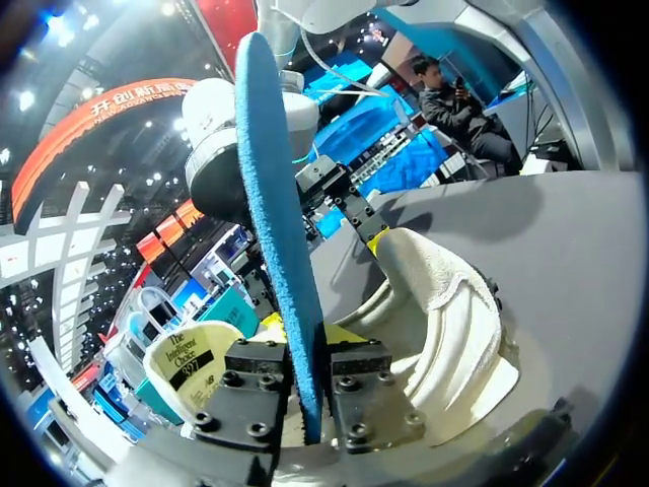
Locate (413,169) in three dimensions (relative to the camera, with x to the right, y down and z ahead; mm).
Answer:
(1100, -833, 2188)

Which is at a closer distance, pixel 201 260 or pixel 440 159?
pixel 440 159

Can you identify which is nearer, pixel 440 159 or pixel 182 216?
pixel 440 159

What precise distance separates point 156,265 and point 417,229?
7920mm

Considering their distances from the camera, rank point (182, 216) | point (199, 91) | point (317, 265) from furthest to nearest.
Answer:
1. point (182, 216)
2. point (317, 265)
3. point (199, 91)

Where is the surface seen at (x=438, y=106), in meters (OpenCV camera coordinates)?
(0.819, -0.922, 1.058)

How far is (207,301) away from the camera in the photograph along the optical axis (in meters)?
5.424

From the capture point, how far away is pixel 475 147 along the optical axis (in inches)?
39.61

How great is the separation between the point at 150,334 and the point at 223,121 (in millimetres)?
6378

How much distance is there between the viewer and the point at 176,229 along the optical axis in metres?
6.109

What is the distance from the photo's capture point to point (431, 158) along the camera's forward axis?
7.035 ft

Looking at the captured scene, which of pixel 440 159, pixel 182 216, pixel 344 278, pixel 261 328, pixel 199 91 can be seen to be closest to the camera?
pixel 199 91

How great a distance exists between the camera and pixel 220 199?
0.136 meters

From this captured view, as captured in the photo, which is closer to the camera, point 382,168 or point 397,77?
point 382,168

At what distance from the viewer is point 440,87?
3.306ft

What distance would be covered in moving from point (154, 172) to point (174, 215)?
72.27 inches

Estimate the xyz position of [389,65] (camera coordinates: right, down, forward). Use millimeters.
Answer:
(1793, -4371, 3714)

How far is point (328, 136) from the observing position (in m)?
2.216

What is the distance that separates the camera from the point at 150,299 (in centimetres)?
437.6

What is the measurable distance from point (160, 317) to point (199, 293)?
146.5 centimetres

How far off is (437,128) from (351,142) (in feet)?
3.890

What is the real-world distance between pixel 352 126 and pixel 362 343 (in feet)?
8.376

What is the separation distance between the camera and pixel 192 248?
627.8 cm
